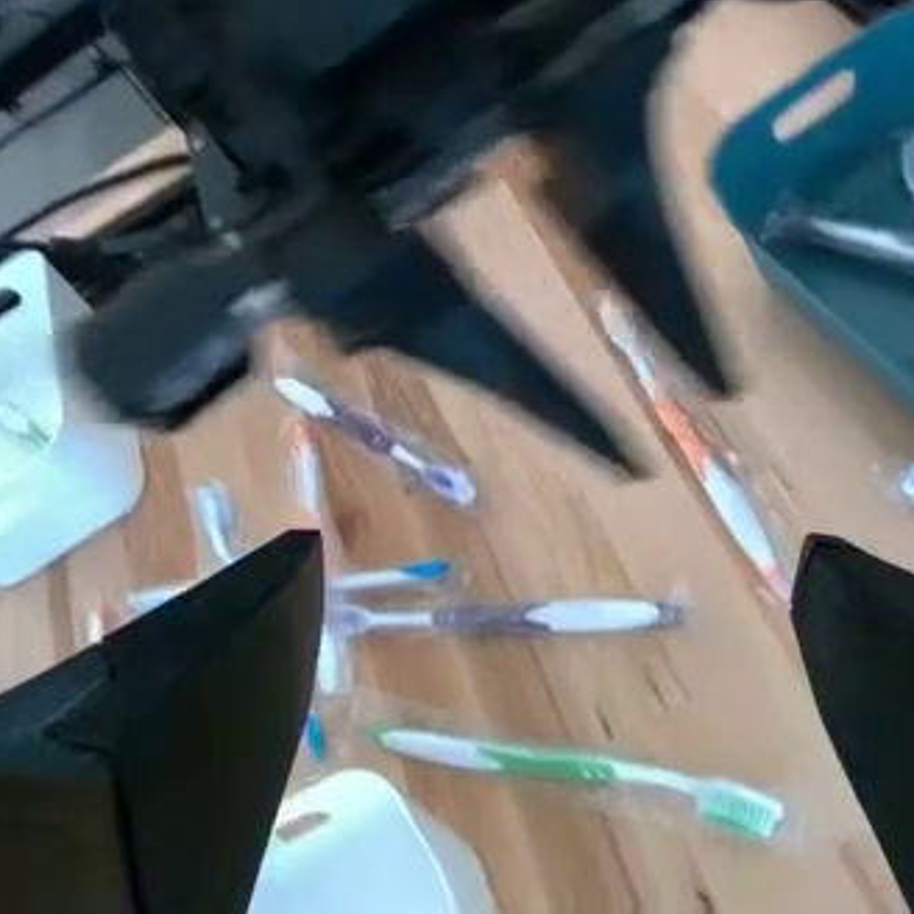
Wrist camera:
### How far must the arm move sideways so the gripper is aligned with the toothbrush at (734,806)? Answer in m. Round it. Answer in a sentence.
Relative to the jaws, the side-to-side position of the toothbrush at (734,806) is 0.09m right.

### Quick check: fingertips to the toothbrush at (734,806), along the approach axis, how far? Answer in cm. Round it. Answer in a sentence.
The along-axis distance from the fingertips to the toothbrush at (734,806) works out to 18cm.

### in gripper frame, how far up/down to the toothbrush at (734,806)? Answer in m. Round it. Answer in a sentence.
The up/down offset of the toothbrush at (734,806) from the tool axis, in gripper coordinates, is 0.21m down.

